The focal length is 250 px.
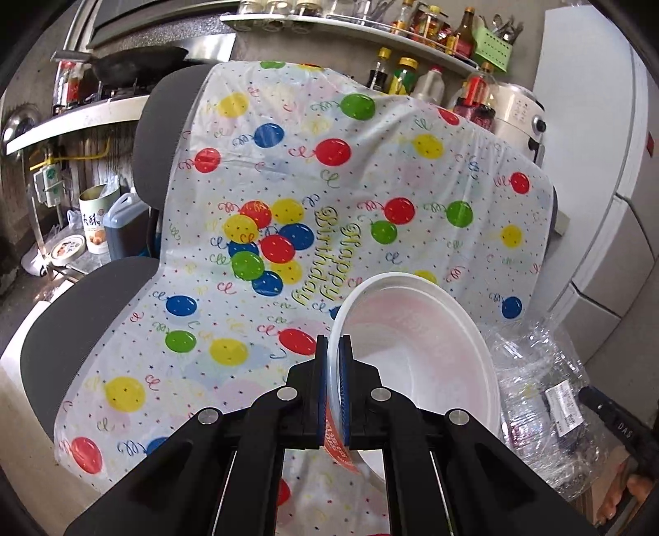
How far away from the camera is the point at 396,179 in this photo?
333mm

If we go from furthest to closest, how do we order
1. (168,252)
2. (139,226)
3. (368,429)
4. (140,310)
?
1. (139,226)
2. (168,252)
3. (140,310)
4. (368,429)

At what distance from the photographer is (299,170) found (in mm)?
319

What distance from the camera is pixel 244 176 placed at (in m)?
0.326

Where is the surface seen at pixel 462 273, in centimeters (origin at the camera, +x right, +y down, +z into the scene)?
(21.7, -1.2, 38.1)

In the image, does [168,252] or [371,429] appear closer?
[371,429]

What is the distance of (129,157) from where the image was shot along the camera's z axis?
2.436ft

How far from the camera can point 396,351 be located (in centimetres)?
17.3

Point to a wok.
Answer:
[135,61]

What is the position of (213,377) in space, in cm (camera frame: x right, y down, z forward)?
(-12.8, 10.5, 24.1)

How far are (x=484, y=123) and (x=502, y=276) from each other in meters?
0.394

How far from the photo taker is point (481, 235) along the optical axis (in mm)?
365

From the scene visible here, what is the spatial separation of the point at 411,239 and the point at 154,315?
39.2 cm

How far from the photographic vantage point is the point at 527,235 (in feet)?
1.183

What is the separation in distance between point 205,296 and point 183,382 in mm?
151

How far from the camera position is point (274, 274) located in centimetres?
38.1

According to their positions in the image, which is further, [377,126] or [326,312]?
[326,312]

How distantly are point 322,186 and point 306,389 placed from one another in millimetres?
296
